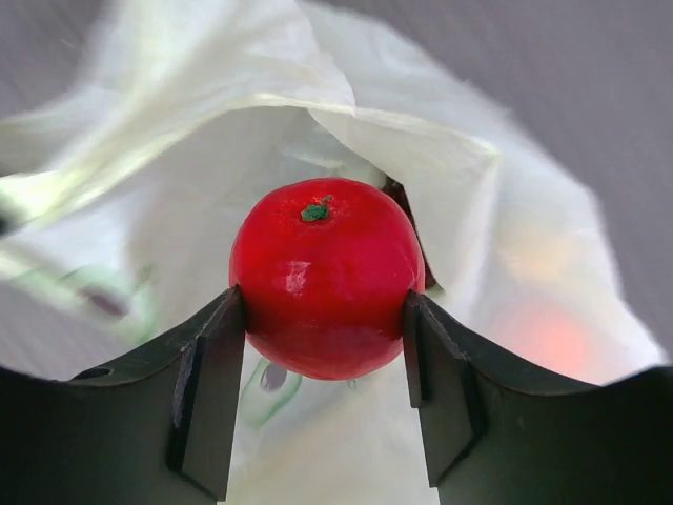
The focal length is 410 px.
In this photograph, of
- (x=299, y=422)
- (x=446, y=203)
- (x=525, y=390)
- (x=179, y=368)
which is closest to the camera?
(x=525, y=390)

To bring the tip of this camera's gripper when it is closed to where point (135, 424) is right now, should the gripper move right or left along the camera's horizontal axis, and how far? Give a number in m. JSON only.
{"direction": "left", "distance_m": 0.030}

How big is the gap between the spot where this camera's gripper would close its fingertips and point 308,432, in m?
0.233

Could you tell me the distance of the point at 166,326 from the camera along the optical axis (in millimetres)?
334

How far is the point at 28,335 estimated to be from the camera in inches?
13.15

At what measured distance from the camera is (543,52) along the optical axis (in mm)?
341

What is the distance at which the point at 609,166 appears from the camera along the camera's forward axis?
0.353 meters

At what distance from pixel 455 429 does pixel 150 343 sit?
0.243 feet

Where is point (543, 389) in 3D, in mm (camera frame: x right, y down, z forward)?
(33, 22, 66)

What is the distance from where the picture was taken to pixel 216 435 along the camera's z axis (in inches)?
4.31

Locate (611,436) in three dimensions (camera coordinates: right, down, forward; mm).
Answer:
(31, 21, 47)

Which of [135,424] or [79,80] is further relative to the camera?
[79,80]

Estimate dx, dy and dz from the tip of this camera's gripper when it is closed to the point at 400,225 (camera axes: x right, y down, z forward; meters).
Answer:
(0.026, -0.028, 0.003)

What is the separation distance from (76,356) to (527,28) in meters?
0.462

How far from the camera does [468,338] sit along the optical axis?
0.101 metres

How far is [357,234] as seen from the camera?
0.463ft

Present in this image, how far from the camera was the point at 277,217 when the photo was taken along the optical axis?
14.9cm

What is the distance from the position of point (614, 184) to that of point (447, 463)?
349 mm

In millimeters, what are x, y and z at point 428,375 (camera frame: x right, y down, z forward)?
(28, 38, 126)

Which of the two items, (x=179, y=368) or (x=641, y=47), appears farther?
(x=641, y=47)

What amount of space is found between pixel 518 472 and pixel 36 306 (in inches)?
15.09

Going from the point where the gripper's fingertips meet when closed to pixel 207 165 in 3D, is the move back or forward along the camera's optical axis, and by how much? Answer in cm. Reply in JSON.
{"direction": "forward", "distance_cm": 16.1}

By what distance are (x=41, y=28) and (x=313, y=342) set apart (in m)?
0.344

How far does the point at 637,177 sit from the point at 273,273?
1.198 ft

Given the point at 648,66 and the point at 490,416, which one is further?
the point at 648,66

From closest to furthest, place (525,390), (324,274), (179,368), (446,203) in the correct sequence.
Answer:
(525,390), (179,368), (324,274), (446,203)

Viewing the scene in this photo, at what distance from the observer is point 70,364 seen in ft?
1.110
